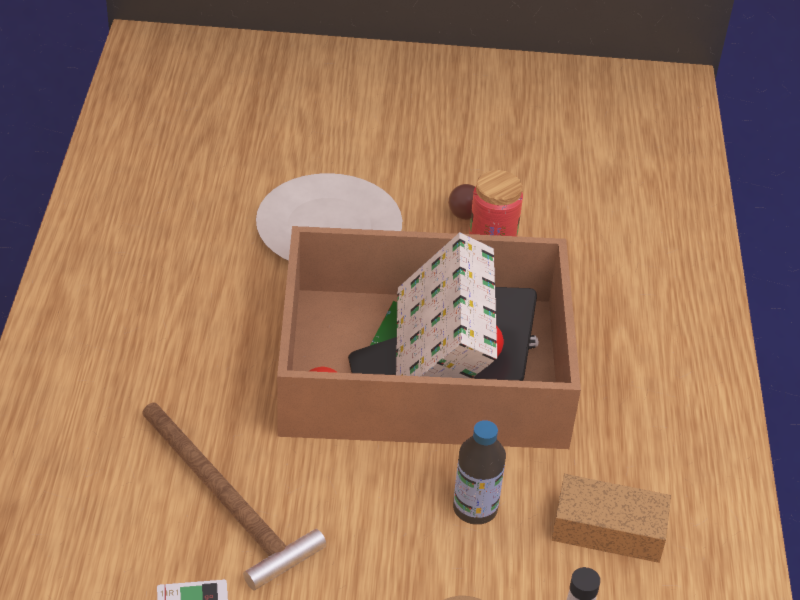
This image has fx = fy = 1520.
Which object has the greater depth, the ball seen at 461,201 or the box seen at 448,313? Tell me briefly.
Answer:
Farther: the ball
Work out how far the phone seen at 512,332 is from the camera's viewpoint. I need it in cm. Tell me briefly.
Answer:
It's 219 centimeters away.
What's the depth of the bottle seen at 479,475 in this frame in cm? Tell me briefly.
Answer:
192 centimeters.
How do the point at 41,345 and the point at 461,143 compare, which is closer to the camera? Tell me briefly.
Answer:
The point at 41,345, it seems.
